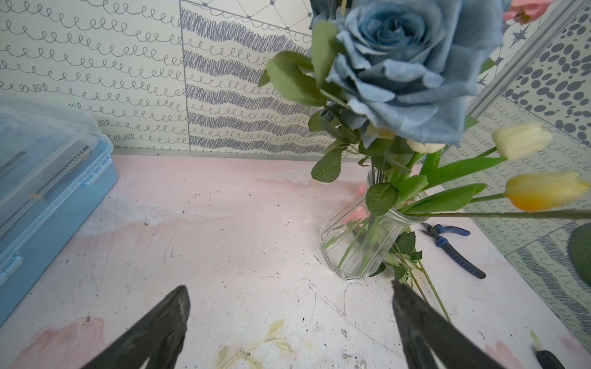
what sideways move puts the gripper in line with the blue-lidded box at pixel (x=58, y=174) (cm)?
Looks like 30.4 cm to the left.
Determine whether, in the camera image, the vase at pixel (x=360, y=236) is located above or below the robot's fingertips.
The vase at pixel (x=360, y=236) appears above the robot's fingertips in the camera image.
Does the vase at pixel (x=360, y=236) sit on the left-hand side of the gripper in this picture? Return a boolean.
false
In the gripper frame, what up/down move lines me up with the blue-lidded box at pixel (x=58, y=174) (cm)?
It's 2.8 cm down in the gripper's frame.
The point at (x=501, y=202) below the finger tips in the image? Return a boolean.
False.
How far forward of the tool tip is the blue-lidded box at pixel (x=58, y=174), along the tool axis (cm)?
Approximately 18.1 cm.
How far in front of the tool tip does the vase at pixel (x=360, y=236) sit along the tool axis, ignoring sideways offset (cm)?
Something like 18.9 cm.
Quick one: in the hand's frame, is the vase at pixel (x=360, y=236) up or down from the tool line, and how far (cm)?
Move the gripper 13.2 cm down.
